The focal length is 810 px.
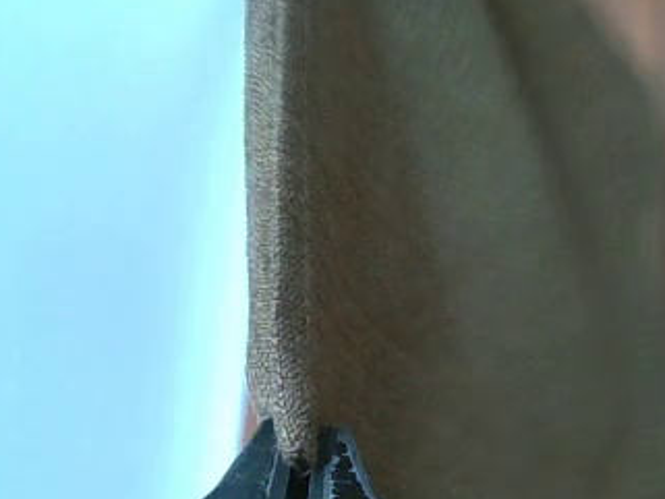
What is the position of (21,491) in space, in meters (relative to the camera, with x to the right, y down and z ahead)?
(-0.177, 0.138, 0.452)

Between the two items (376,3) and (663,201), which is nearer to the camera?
(376,3)

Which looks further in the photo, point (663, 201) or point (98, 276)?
point (98, 276)

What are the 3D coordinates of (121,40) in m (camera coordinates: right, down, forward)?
(-0.146, -0.144, 0.574)

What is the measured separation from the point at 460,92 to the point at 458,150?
1.7cm

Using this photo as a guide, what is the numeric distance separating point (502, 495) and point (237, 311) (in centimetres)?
42.1

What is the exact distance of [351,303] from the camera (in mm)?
159

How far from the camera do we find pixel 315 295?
14.8 centimetres

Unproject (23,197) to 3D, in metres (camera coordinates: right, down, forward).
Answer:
(-0.186, -0.031, 0.495)

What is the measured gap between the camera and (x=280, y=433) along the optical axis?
0.425ft

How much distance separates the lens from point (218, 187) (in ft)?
1.998

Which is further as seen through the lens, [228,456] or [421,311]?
[228,456]

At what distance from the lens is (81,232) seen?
0.518 m

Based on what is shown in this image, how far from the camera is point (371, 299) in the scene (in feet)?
0.542

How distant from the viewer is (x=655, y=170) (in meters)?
0.347

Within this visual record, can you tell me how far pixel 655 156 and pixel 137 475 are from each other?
14.08 inches

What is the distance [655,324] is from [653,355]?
16 millimetres

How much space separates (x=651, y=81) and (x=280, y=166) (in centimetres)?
30.2

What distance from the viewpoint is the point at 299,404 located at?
133 millimetres

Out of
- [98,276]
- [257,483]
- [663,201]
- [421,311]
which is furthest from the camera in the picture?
[98,276]

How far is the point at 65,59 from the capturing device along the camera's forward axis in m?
0.538

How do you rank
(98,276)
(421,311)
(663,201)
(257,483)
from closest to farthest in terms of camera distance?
(257,483), (421,311), (663,201), (98,276)

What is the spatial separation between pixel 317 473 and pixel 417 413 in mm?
59
